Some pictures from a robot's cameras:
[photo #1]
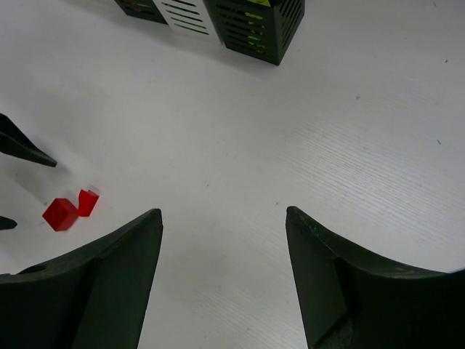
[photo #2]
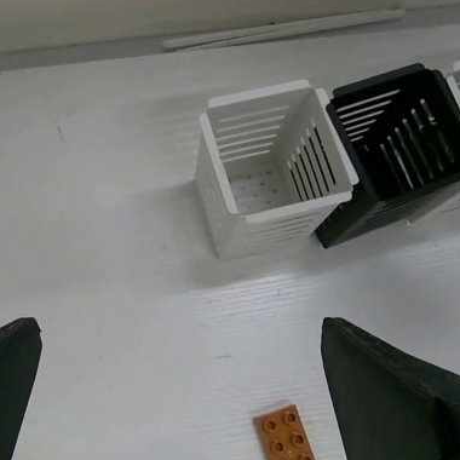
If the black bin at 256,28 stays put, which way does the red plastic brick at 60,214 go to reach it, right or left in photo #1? right
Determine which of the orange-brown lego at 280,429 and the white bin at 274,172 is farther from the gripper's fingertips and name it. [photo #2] the white bin
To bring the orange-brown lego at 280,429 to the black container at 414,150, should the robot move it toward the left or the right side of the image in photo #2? right
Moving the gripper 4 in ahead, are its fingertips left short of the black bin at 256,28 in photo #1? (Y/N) Y
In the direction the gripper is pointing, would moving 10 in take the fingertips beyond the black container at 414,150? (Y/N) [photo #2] Y
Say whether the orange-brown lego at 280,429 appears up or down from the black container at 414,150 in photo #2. down
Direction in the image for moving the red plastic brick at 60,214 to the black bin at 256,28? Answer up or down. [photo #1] up
